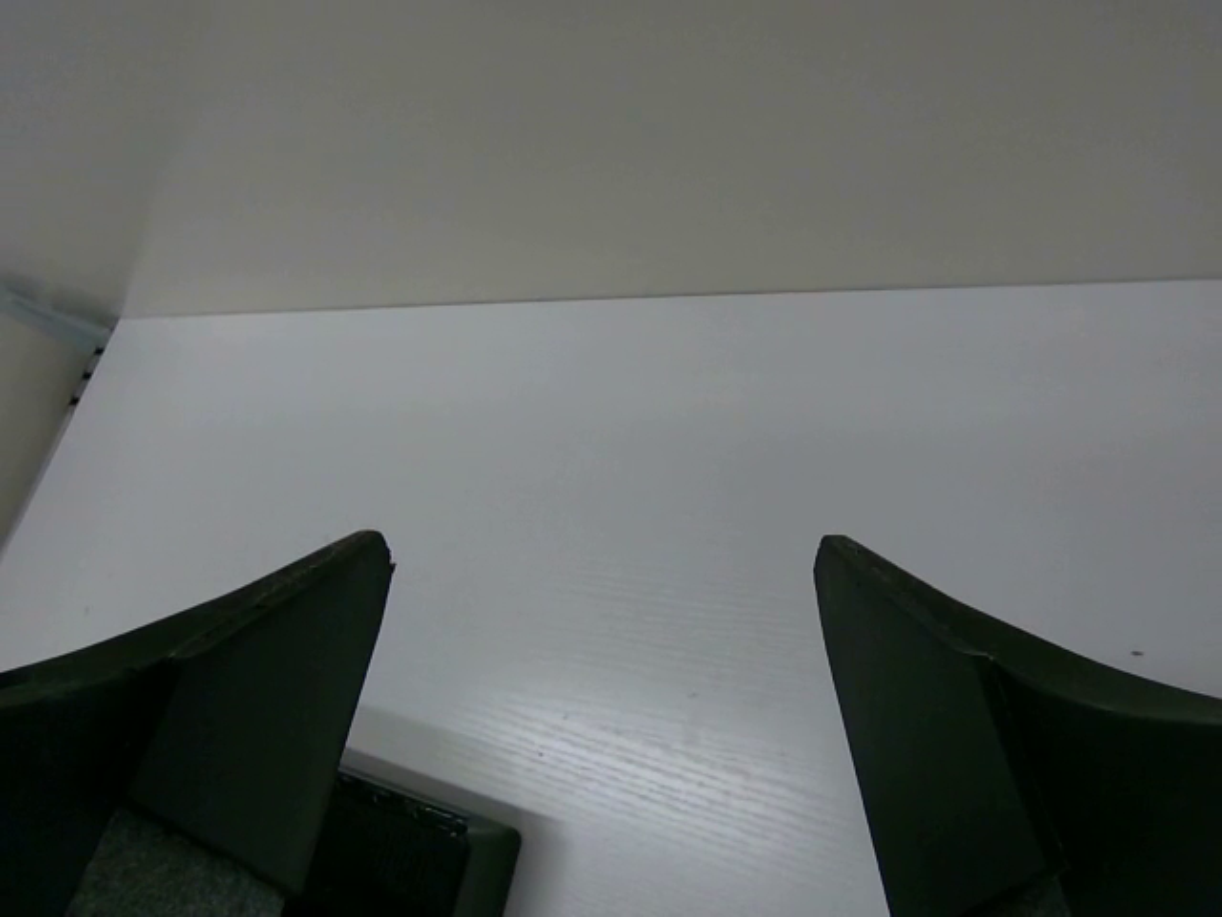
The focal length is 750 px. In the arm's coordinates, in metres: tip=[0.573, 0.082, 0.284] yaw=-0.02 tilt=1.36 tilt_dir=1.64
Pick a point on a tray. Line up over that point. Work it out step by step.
Tray: at (411, 851)
Going straight down, the gripper lands at: (824, 713)
Error right in the picture ~ -0.201 m
Error up in the picture ~ -0.062 m
Picture right, in the arm's axes = (cos(yaw), sin(yaw)) = (cos(-0.02), sin(-0.02)) = (1.000, -0.020)
Picture up, in the arm's axes = (-sin(yaw), cos(yaw)) = (0.020, 1.000)
Move = error right * picture right + error up * picture up = -0.201 * (1.000, -0.020) + (-0.062) * (0.020, 1.000) = (-0.202, -0.058) m
New position = tip + move = (0.573, 0.082) + (-0.202, -0.058) = (0.371, 0.024) m
Distance to move = sqrt((-0.202)**2 + (-0.058)**2) = 0.210 m
Already lined up (within 0.02 m)? 0.210 >= 0.02, so no
